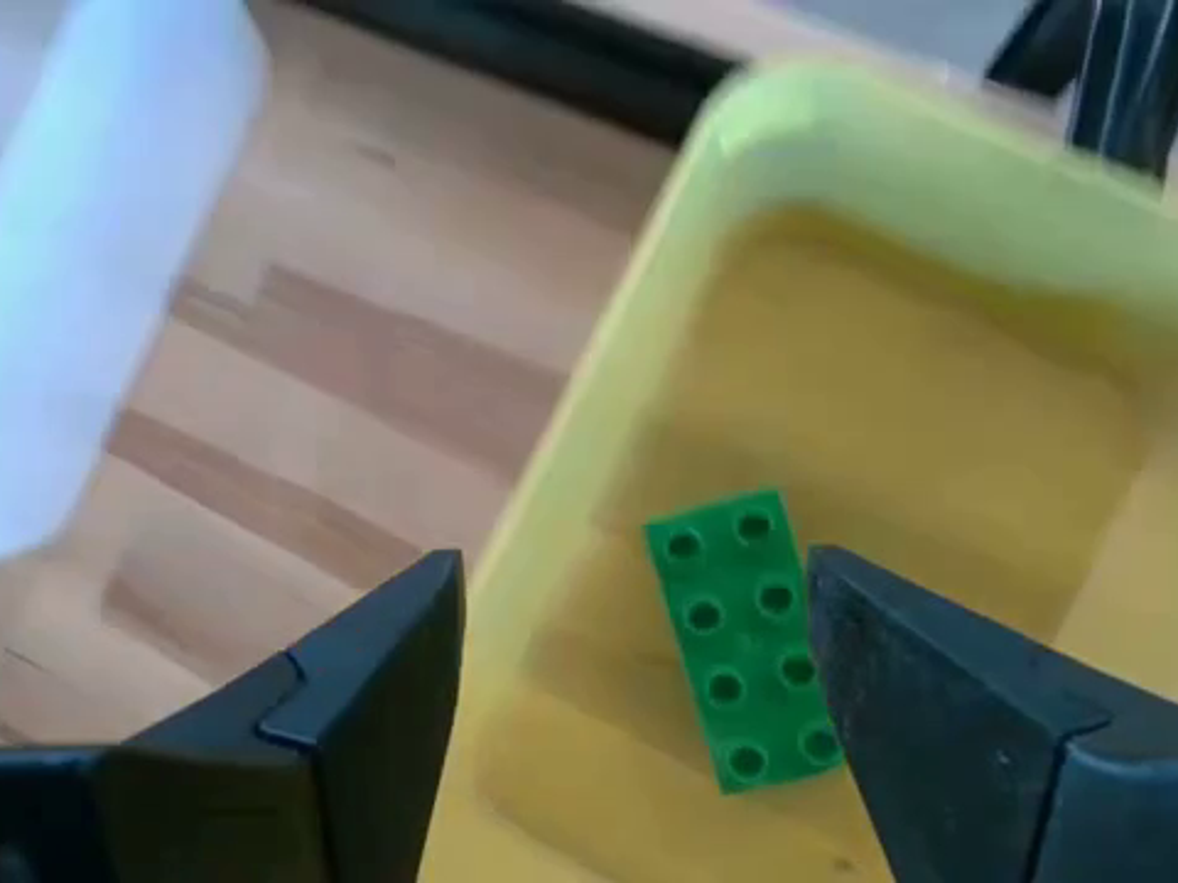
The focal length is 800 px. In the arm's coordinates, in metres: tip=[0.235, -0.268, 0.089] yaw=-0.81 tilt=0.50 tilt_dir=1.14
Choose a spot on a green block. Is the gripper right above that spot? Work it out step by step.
Green block: pixel (725, 548)
Spot straight below the gripper: (678, 558)
Offset right in the image ≈ 0.011 m
Offset up in the image ≈ 0.002 m
Image right, in the arm's axes = (cos(yaw), sin(yaw)) = (cos(-0.81), sin(-0.81)) = (0.689, -0.724)
Image up, in the arm's axes = (-sin(yaw), cos(yaw)) = (0.724, 0.689)
Move = offset right × image right + offset up × image up = 0.011 × (0.689, -0.724) + 0.002 × (0.724, 0.689) = (0.009, -0.007) m
New position = tip + move = (0.235, -0.268) + (0.009, -0.007) = (0.244, -0.275) m
Distance to move = √(0.009² + (-0.007)²) = 0.011 m
Lined up (within 0.02 m)? 0.011 < 0.02, so yes
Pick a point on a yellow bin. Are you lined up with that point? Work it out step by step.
Yellow bin: pixel (936, 334)
Spot straight below the gripper: (678, 558)
Offset right in the image ≈ 0.062 m
Offset up in the image ≈ 0.053 m
Image right, in the arm's axes = (cos(yaw), sin(yaw)) = (cos(-0.81), sin(-0.81)) = (0.689, -0.724)
Image up, in the arm's axes = (-sin(yaw), cos(yaw)) = (0.724, 0.689)
Move = offset right × image right + offset up × image up = 0.062 × (0.689, -0.724) + 0.053 × (0.724, 0.689) = (0.081, -0.008) m
New position = tip + move = (0.235, -0.268) + (0.081, -0.008) = (0.316, -0.276) m
Distance to move = √(0.081² + (-0.008)²) = 0.081 m
Lined up (within 0.02 m)? 0.081 ≥ 0.02, so no
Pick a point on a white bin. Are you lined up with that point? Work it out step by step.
White bin: pixel (57, 101)
Spot straight below the gripper: (678, 558)
Offset right in the image ≈ -0.123 m
Offset up in the image ≈ 0.095 m
Image right, in the arm's axes = (cos(yaw), sin(yaw)) = (cos(-0.81), sin(-0.81)) = (0.689, -0.724)
Image up, in the arm's axes = (-sin(yaw), cos(yaw)) = (0.724, 0.689)
Move = offset right × image right + offset up × image up = -0.123 × (0.689, -0.724) + 0.095 × (0.724, 0.689) = (-0.016, 0.155) m
New position = tip + move = (0.235, -0.268) + (-0.016, 0.155) = (0.219, -0.113) m
Distance to move = √((-0.016)² + 0.155²) = 0.156 m
Lined up (within 0.02 m)? 0.156 ≥ 0.02, so no
